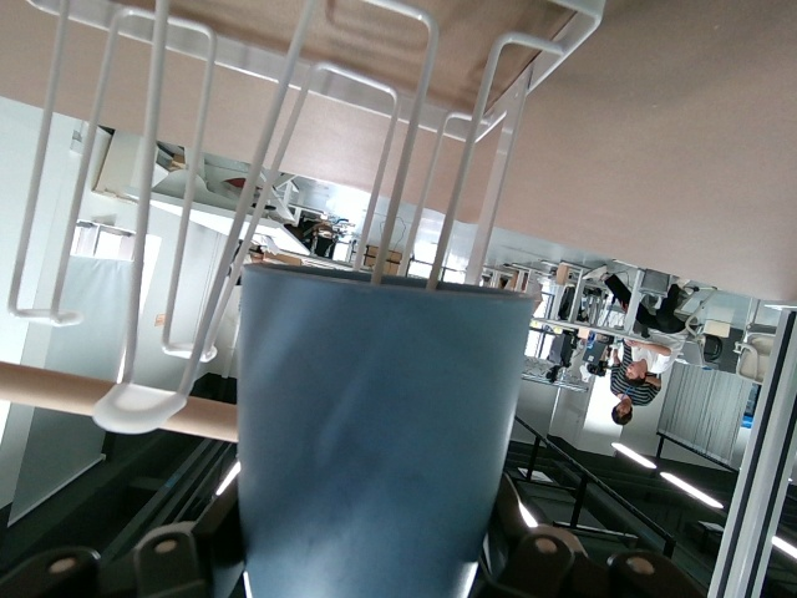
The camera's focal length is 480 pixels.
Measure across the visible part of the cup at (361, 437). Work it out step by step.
True span ≈ 6.3 cm
Endpoints: (240, 429), (506, 447)
Span in pixels = sqrt((506 - 240)^2 + (447 - 429)^2) = 267 px
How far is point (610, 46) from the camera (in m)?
0.172
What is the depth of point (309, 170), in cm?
49.8
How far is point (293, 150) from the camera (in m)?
0.431
